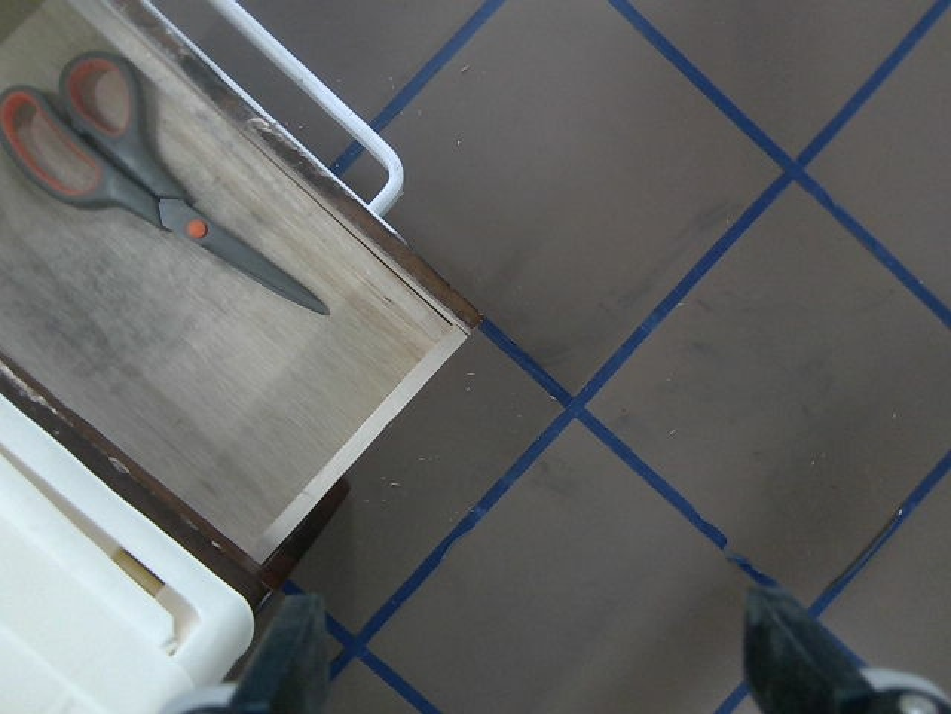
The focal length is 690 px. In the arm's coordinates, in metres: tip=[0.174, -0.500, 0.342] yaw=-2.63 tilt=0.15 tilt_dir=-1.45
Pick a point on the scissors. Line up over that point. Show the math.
Scissors: pixel (104, 170)
Where the gripper would land: (474, 452)
Error right in the picture: about -0.195 m
Error up in the picture: about 0.167 m
Picture right, in the arm's axes = (cos(yaw), sin(yaw)) = (cos(-2.63), sin(-2.63)) = (-0.872, -0.490)
Picture up, in the arm's axes = (-sin(yaw), cos(yaw)) = (0.490, -0.872)
Move = error right * picture right + error up * picture up = -0.195 * (-0.872, -0.490) + 0.167 * (0.490, -0.872) = (0.252, -0.050) m
New position = tip + move = (0.174, -0.500) + (0.252, -0.050) = (0.426, -0.550) m
Distance to move = sqrt(0.252^2 + (-0.050)^2) = 0.257 m
Lined up before moving (within 0.02 m)? 0.257 >= 0.02, so no
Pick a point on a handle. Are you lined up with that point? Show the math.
Handle: pixel (100, 89)
Where the gripper would land: (474, 452)
Error right in the picture: about -0.201 m
Error up in the picture: about 0.214 m
Picture right, in the arm's axes = (cos(yaw), sin(yaw)) = (cos(-2.63), sin(-2.63)) = (-0.872, -0.490)
Picture up, in the arm's axes = (-sin(yaw), cos(yaw)) = (0.490, -0.872)
Move = error right * picture right + error up * picture up = -0.201 * (-0.872, -0.490) + 0.214 * (0.490, -0.872) = (0.280, -0.088) m
New position = tip + move = (0.174, -0.500) + (0.280, -0.088) = (0.454, -0.588) m
Distance to move = sqrt(0.280^2 + (-0.088)^2) = 0.294 m
Lined up (within 0.02 m)? 0.294 >= 0.02, so no
